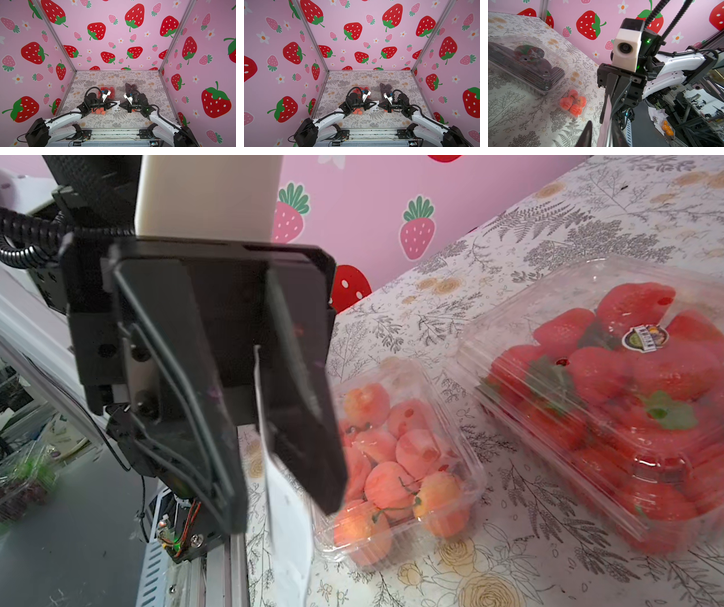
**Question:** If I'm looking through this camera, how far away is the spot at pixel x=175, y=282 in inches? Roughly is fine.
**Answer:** 5 inches.

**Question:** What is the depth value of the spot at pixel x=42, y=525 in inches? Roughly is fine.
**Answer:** 22 inches.

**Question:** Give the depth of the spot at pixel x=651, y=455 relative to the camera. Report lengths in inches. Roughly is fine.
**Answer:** 10 inches.

